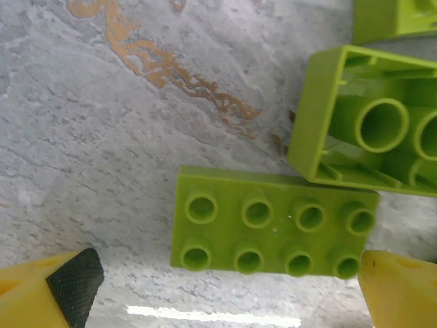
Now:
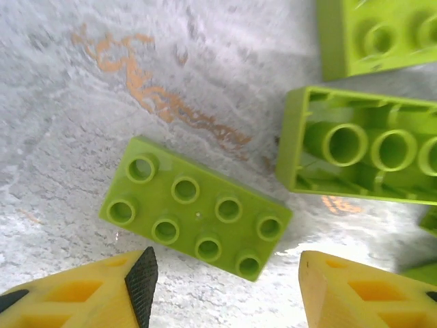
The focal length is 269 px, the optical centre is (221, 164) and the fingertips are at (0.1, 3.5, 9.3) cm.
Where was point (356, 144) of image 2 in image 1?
[396, 125]
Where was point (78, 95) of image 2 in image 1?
[42, 46]
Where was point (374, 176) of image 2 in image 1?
[410, 166]
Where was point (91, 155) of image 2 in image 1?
[63, 125]
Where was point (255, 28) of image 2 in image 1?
out of view
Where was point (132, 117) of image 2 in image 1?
[113, 79]
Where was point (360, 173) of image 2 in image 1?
[389, 160]
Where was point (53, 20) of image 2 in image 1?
out of view
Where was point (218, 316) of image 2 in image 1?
[211, 311]
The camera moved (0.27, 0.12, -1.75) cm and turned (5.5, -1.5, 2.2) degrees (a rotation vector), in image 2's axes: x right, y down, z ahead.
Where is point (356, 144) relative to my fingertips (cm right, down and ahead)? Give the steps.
Same point in image 1: (396, 125)
Lens distortion: small
Without the rotation = (396, 125) rotated by (-5.5, 1.5, -2.2) degrees = (403, 144)
Disparity in x = 403 - 356 = 47 px
Pixels from centre = 403 - 221 = 182 px
Depth = (focal length × move right - pixels from centre × move ahead) / disparity = (269 × 0.27 - 182 × (-1.75)) / 47 = (72.63 - (-318.5)) / 47 = 391.13 / 47 = 8.3 cm
Right of the camera = (x - centre x) × depth / focal length = (356 - 221) × 8.3 / 269 = 4.2 cm
Down from the camera = (y - centre y) × depth / focal length = (144 - 164) × 8.3 / 269 = -0.6 cm
Offset = (right, down, depth) - fingertips = (4.2, -0.6, 8.3) - (0.1, 3.5, 9.3) = (4.1, -4.1, -1.0) cm
Between the fingers? no
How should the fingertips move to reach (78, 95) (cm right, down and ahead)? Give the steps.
Same point in image 1: (42, 46)
Lens distortion: small
Without the rotation = (42, 46) rotated by (-5.5, 1.5, -2.2) degrees = (54, 84)
Disparity in x = 54 - 78 = -24 px
Pixels from centre = 54 - 221 = -167 px
Depth = (focal length × move right - pixels from centre × move ahead) / disparity = (269 × 0.27 - (-167) × (-1.75)) / (-24) = (72.63 - 292.25) / (-24) = -219.62 / (-24) = 9.2 cm
Right of the camera = (x - centre x) × depth / focal length = (78 - 221) × 9.2 / 269 = -4.9 cm
Down from the camera = (y - centre y) × depth / focal length = (95 - 164) × 9.2 / 269 = -2.4 cm
Offset = (right, down, depth) - fingertips = (-4.9, -2.4, 9.2) - (0.1, 3.5, 9.3) = (-5.0, -5.9, -0.1) cm
Between the fingers? no
